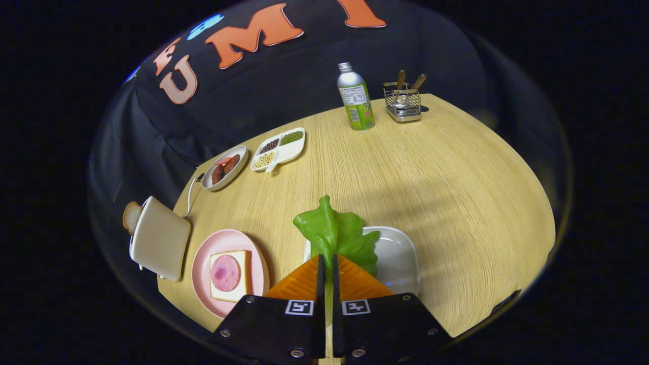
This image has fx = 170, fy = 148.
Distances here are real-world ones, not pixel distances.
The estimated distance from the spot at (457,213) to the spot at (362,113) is 29.6 centimeters.
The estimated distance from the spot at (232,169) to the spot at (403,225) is 47.4 centimeters.
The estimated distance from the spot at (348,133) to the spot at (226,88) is 60.4 centimeters.
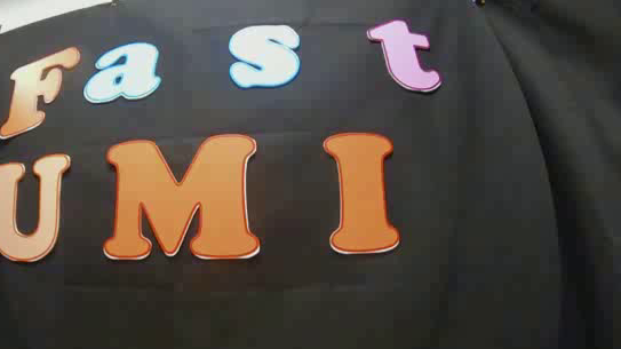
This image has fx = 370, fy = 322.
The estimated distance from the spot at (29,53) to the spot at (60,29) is 14.7 centimeters.
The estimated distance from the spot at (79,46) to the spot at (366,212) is 105.8 centimeters.
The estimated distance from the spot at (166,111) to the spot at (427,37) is 83.4 centimeters.
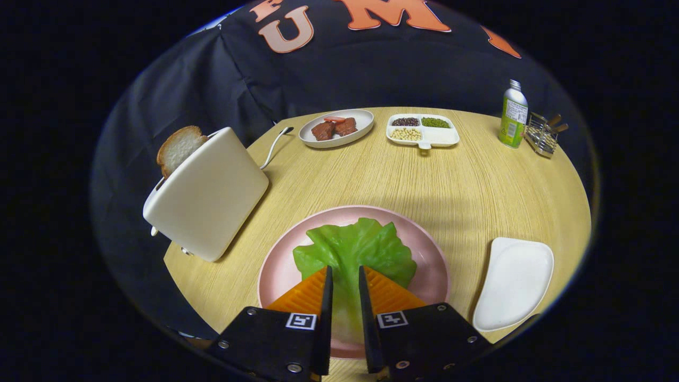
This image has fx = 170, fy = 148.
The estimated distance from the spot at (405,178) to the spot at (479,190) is 12.3 centimeters.
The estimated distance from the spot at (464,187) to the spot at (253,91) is 108.0 centimeters.
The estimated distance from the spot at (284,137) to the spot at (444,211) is 52.7 centimeters.
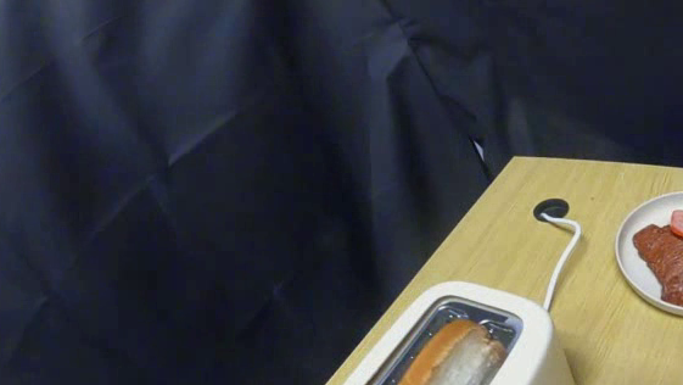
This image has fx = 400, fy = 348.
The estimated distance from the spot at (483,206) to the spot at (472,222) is 4.5 centimeters.
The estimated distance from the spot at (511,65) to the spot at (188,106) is 66.6 centimeters.
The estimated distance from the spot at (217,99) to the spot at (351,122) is 31.2 centimeters.
